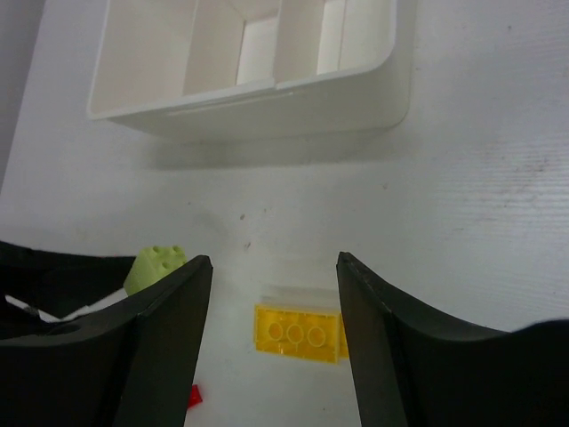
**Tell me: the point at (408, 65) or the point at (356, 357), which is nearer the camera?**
The point at (356, 357)

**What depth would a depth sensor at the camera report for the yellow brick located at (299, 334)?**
9.3 inches

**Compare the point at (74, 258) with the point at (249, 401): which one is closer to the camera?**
The point at (74, 258)

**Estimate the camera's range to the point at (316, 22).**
11.3 inches

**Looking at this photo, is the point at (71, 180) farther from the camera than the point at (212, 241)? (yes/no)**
Yes

